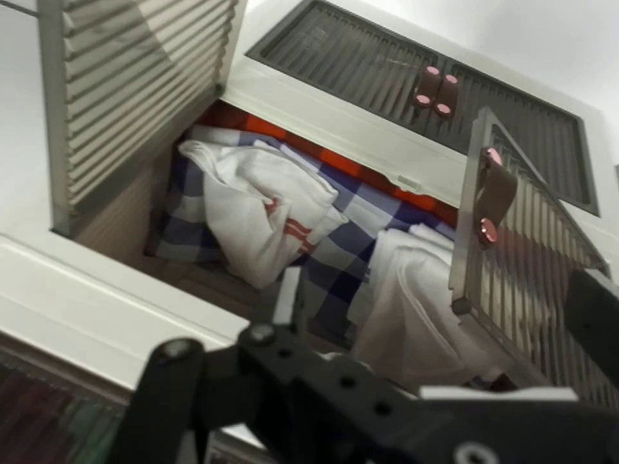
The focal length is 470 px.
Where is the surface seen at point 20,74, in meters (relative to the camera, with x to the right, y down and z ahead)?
(-0.567, -0.312, 0.980)

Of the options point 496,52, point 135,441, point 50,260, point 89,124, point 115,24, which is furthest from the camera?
point 496,52

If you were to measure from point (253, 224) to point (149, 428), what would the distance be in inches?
14.40

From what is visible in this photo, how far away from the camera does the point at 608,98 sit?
62.0cm

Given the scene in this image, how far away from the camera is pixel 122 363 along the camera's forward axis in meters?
0.28

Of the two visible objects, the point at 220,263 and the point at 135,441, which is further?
the point at 220,263

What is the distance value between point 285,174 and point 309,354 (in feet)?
1.18

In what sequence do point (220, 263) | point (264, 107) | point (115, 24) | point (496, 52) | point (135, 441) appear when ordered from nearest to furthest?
point (135, 441)
point (115, 24)
point (264, 107)
point (220, 263)
point (496, 52)

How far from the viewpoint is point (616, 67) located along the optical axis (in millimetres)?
592

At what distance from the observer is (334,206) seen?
1.563ft

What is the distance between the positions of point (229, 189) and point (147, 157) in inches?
3.54

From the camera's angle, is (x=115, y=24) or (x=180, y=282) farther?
(x=180, y=282)

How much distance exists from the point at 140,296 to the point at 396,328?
25.5cm

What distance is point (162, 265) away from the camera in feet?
1.82

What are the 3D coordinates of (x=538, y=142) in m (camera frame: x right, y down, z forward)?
(0.267, -0.105, 0.535)

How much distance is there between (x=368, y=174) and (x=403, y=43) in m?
0.26

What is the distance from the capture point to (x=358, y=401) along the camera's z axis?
0.09 meters

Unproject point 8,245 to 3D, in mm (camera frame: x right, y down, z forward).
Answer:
(-188, 8, 311)

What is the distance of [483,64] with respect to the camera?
0.63m

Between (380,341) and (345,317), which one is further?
(345,317)

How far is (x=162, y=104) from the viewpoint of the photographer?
13.13 inches

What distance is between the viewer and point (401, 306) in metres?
0.45

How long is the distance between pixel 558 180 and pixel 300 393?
484 millimetres
